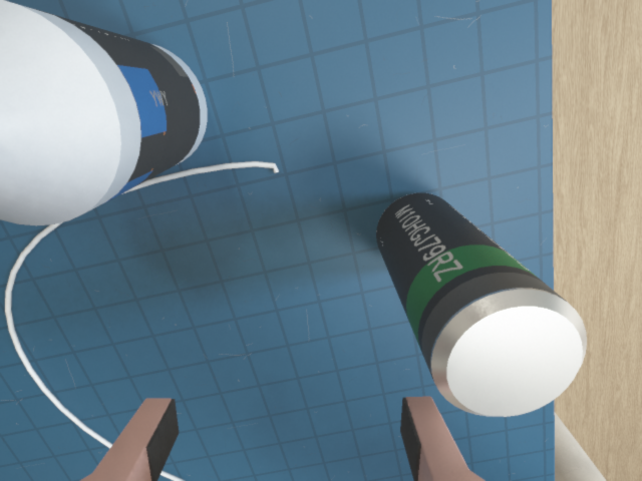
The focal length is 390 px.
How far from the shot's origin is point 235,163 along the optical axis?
0.233 meters

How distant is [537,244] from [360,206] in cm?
12.3

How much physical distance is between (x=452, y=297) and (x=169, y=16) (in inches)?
8.00

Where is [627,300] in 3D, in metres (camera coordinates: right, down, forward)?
(0.903, 0.176, 1.135)

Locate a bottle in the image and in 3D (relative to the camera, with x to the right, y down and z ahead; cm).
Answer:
[86, 115], at (-7.0, -3.7, 11.5)

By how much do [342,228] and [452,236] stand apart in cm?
9.5

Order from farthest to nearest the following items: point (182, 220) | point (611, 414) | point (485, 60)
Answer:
point (611, 414), point (182, 220), point (485, 60)

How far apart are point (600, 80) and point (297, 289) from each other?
1026mm

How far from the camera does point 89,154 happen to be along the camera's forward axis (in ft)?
0.390

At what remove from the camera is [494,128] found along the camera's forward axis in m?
0.231

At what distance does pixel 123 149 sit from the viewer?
0.421 feet

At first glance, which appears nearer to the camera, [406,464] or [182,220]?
[182,220]

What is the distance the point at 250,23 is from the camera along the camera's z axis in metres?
0.209

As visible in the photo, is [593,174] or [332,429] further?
[593,174]

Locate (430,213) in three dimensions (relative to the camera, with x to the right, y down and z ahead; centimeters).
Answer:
(5.7, -1.4, 20.0)

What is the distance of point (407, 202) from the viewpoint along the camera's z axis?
22.7 centimetres

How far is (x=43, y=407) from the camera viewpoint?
302 mm

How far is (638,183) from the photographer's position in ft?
3.307

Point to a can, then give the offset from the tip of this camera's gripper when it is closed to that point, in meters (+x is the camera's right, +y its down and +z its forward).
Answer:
(477,311), offset (0.062, -0.041, -0.017)
